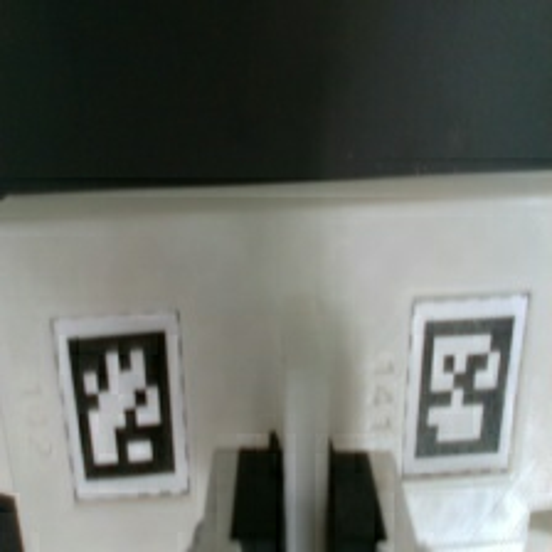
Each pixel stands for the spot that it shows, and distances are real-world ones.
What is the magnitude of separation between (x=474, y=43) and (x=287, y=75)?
7.0 centimetres

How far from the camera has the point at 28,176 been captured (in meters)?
0.142

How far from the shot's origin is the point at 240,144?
14.6cm

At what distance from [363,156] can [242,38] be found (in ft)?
0.170

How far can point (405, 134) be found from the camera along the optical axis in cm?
15.0

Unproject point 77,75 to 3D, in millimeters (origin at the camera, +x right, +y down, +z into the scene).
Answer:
(-71, -39, 137)

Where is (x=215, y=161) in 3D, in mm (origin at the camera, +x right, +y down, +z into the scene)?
(-24, -23, 146)

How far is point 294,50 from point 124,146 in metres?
0.065

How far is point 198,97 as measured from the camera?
0.141m

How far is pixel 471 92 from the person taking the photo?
0.149 m

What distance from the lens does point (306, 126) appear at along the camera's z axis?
14.6cm

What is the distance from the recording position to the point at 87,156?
14.3cm

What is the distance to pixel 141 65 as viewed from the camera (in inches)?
5.43

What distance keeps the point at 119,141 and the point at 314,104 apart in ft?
0.235

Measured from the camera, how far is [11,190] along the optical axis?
0.143 metres

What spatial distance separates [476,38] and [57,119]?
0.154m

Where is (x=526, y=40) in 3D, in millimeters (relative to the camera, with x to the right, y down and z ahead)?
(93, -49, 147)

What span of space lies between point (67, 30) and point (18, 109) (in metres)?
0.025
